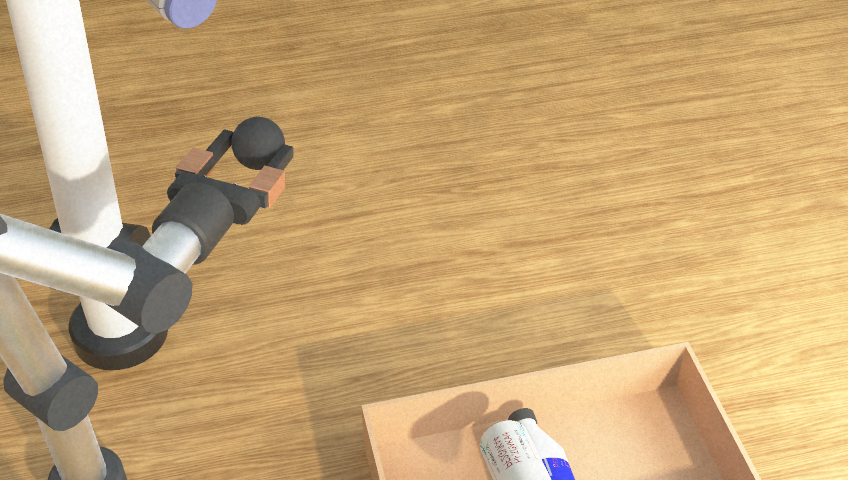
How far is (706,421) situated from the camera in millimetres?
1261

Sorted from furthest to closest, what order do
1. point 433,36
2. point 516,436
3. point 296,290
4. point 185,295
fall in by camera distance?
point 433,36, point 296,290, point 516,436, point 185,295

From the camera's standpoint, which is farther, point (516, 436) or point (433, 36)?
point (433, 36)

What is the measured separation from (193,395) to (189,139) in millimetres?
477

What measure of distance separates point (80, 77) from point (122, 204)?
1.504ft

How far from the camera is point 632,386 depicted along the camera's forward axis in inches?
51.76

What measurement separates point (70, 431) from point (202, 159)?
302 mm

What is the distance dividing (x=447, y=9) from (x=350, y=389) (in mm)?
813

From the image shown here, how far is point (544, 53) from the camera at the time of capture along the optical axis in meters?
1.81

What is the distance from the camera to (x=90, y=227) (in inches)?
48.45

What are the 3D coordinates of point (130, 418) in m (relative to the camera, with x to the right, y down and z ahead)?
(-0.340, 0.207, 1.308)

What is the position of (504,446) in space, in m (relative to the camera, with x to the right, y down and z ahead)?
(0.082, 0.210, 1.147)

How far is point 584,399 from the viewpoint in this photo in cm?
131.0

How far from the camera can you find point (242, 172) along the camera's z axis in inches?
63.50

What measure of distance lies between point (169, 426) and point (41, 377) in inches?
10.50

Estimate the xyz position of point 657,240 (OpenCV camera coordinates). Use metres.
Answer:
(0.312, 0.001, 1.512)

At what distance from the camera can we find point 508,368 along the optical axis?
4.456 feet

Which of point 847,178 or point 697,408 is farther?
point 847,178

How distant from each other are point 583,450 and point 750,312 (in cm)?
31.1

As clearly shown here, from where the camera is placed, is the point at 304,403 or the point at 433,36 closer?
the point at 304,403

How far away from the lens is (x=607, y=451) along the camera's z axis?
1.27 m

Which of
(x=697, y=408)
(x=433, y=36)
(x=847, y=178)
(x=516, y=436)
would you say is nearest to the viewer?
(x=516, y=436)

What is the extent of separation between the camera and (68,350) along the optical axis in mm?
1381
